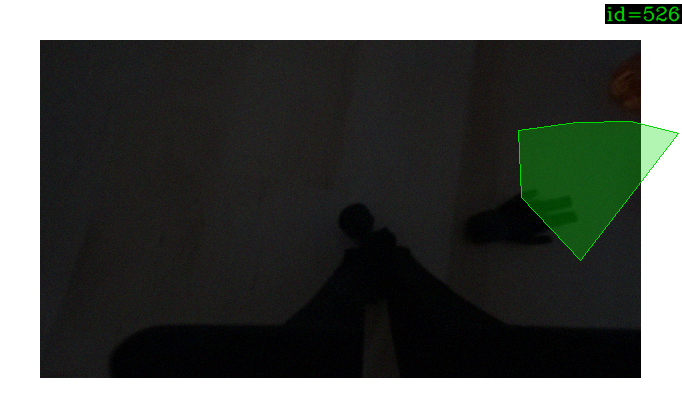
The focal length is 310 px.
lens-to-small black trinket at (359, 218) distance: 10.0 cm
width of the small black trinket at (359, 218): 1.2 cm
